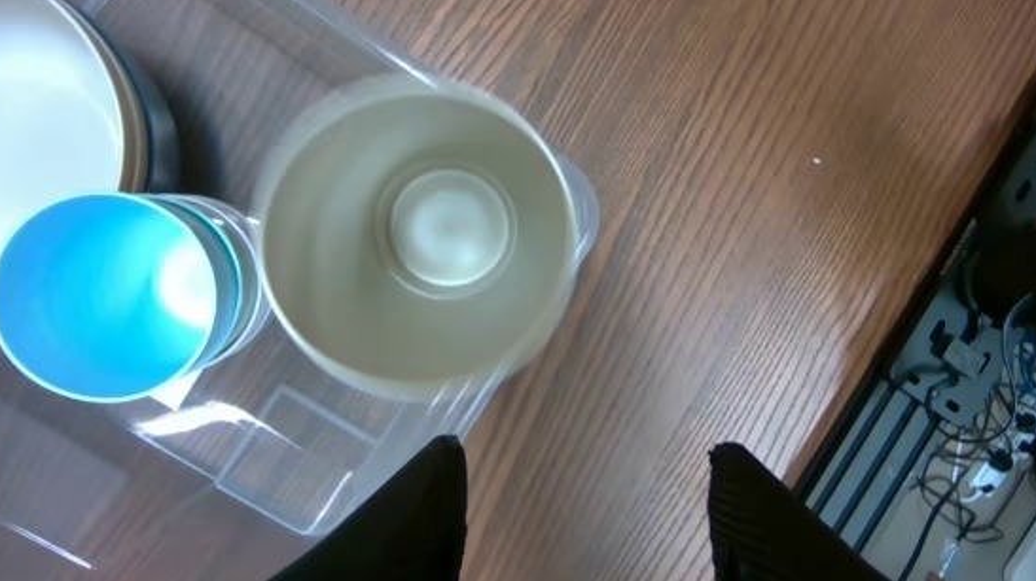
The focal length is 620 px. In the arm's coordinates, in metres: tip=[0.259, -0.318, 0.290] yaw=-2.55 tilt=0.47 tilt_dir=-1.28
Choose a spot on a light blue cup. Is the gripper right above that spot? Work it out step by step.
Light blue cup: pixel (116, 281)
Where the gripper would land: (520, 294)
Error right in the picture ~ -0.170 m
Error up in the picture ~ 0.016 m
Picture right, in the arm's axes = (cos(yaw), sin(yaw)) = (cos(-2.55), sin(-2.55)) = (-0.830, -0.558)
Picture up, in the arm's axes = (-sin(yaw), cos(yaw)) = (0.558, -0.830)
Move = error right * picture right + error up * picture up = -0.170 * (-0.830, -0.558) + 0.016 * (0.558, -0.830) = (0.150, 0.082) m
Target = tip + move = (0.259, -0.318) + (0.150, 0.082) = (0.409, -0.236) m
Distance to move = sqrt(0.150**2 + 0.082**2) = 0.171 m
Lined up (within 0.02 m)? 0.171 >= 0.02, so no
